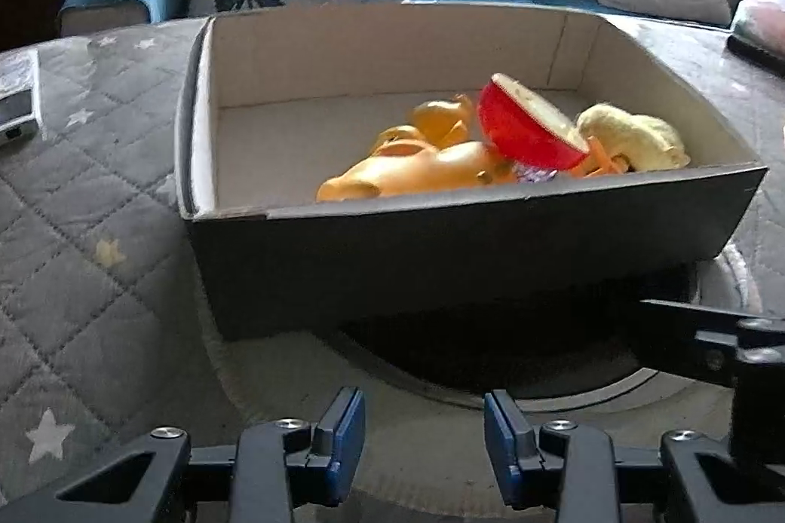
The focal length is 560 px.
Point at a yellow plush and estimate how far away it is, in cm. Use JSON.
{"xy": [636, 132], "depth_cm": 26.9}
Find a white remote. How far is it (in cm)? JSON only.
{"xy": [13, 99], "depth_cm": 33.6}
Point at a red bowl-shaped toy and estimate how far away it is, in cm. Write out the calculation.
Position in the image: (532, 123)
Opposite edges: (479, 97), (579, 163)
Apparent size = sqrt((579 - 479)^2 + (163 - 97)^2) = 120 px
True size: about 5.4 cm
Depth = focal length * true size / apparent size = 560 * 5.4 / 120 = 25.2 cm
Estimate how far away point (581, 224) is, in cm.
22.9
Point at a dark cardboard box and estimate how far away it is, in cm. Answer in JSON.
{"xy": [460, 249], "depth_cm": 21.9}
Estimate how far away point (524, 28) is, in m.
0.361
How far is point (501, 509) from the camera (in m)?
0.186
